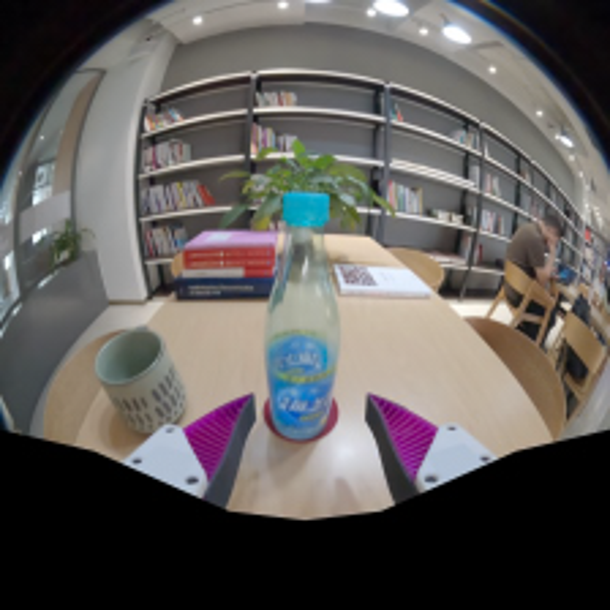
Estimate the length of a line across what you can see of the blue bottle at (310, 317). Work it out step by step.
Physical size ≈ 4.9 cm
Endpoints: (268, 317), (336, 317)
Size in the image = 336 - 268 = 68 px
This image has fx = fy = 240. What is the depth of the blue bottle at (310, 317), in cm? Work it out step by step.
Depth = focal length × physical size / size in the image = 240 × 4.9 / 68 = 17.3 cm
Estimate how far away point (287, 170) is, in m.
0.63
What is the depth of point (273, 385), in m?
0.19
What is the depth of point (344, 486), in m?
0.18
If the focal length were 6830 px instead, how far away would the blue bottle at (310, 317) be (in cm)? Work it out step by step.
Depth = focal length × physical size / size in the image = 6830 × 4.9 / 68 = 492.2 cm
